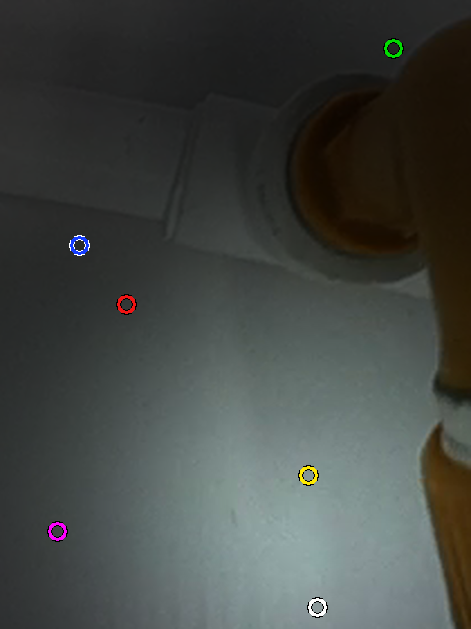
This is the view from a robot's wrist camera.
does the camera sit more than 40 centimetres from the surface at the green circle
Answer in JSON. {"estimate": false}
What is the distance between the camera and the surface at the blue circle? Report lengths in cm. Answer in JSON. {"estimate_cm": 17.8}
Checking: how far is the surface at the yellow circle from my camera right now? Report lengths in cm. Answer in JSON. {"estimate_cm": 16.8}
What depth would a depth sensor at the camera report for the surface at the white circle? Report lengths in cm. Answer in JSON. {"estimate_cm": 15.9}
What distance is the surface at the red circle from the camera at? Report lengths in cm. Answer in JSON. {"estimate_cm": 17.5}
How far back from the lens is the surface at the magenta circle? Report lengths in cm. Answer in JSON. {"estimate_cm": 15.7}
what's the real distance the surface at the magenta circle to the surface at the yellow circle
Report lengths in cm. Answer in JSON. {"estimate_cm": 5.7}
